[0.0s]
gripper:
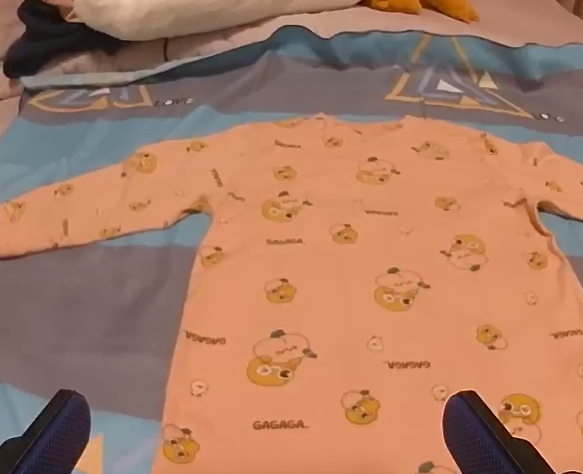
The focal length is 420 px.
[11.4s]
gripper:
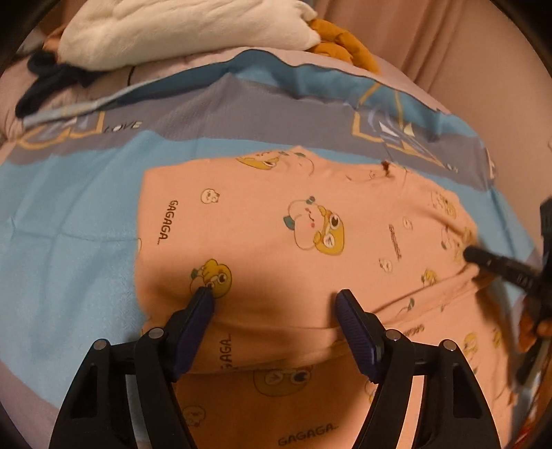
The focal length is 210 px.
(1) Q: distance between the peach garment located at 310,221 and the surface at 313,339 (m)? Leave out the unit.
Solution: 0.075
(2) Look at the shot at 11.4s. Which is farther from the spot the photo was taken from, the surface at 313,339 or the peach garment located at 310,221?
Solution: peach garment located at 310,221
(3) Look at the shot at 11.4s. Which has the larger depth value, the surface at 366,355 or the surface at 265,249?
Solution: surface at 265,249
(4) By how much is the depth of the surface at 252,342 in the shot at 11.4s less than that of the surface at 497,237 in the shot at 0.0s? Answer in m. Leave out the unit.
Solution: 0.271
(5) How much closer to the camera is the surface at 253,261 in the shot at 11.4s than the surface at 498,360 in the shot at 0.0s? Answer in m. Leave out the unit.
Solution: 0.159
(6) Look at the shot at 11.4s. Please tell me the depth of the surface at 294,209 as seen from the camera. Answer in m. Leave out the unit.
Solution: 0.142
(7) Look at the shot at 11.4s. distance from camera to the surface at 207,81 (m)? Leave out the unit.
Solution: 0.241
